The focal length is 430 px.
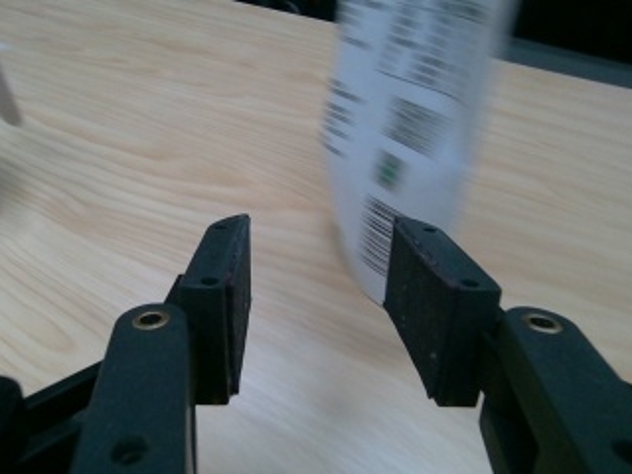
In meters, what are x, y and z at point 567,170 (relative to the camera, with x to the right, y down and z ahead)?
(0.167, -0.044, 0.297)

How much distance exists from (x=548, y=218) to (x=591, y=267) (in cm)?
3.9

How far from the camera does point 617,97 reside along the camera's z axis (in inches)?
16.03

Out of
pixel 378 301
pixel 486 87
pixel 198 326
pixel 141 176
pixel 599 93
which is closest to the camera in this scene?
pixel 198 326

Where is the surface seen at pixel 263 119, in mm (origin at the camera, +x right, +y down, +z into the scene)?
(-38, -84, 303)

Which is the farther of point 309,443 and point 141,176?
point 141,176

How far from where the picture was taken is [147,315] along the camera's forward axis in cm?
6.9

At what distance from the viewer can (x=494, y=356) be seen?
72mm

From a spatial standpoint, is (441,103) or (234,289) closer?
(234,289)

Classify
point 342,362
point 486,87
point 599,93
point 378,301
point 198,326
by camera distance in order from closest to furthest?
1. point 198,326
2. point 486,87
3. point 342,362
4. point 378,301
5. point 599,93

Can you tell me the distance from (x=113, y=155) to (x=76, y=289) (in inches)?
4.22

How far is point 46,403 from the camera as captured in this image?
0.06m

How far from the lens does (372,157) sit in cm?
16.3

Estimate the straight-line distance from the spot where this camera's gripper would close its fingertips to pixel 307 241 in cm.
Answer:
10.1

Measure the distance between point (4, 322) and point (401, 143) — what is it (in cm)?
16.4

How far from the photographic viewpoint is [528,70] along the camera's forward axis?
440 mm

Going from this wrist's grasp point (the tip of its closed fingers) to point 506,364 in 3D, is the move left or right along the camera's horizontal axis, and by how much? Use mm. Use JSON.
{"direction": "right", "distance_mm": 29}

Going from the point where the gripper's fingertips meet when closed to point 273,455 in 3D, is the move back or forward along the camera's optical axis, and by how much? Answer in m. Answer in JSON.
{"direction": "forward", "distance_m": 0.023}

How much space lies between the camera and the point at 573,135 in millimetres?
339

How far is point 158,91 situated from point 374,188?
9.01 inches

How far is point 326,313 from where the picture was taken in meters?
0.18

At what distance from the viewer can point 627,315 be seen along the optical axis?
0.665 ft

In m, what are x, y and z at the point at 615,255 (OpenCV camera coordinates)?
(0.156, 0.010, 0.234)

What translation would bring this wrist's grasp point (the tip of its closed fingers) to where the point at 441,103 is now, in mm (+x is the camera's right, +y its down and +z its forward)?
(39, -49, 27)

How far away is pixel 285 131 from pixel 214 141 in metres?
0.05

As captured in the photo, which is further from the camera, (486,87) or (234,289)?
(486,87)

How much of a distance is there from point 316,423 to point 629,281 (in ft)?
0.57
